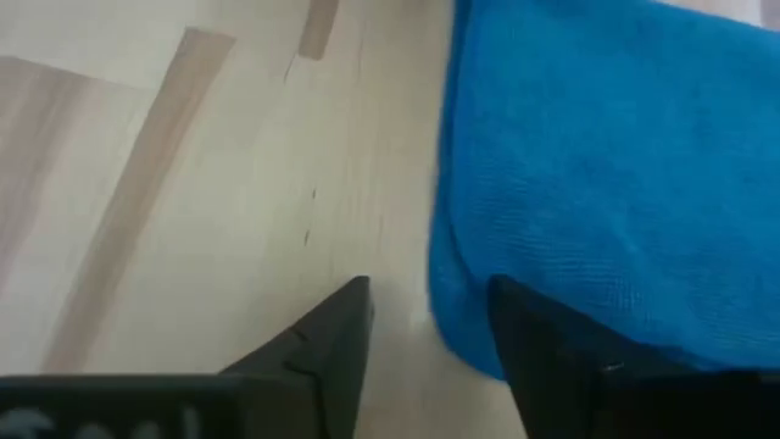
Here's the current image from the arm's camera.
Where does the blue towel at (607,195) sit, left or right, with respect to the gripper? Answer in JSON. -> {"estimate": "right"}
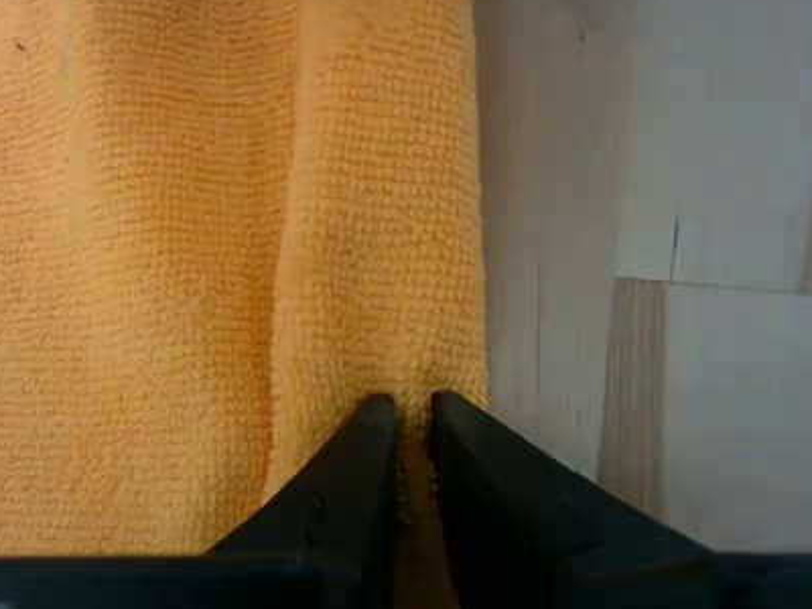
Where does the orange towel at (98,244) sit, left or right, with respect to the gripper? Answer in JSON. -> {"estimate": "left"}
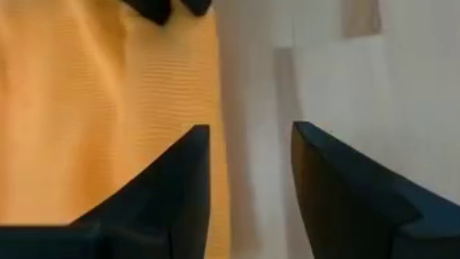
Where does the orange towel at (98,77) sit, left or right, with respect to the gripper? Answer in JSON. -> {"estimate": "left"}
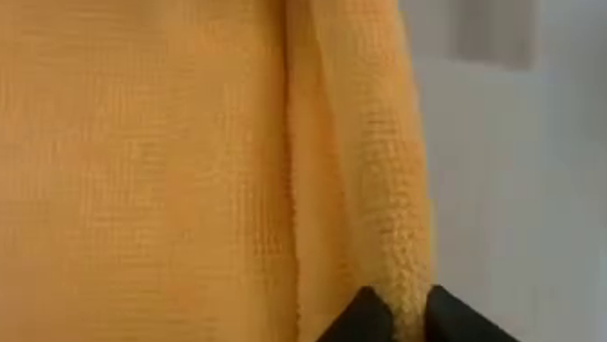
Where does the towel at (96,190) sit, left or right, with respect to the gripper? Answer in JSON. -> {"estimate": "left"}
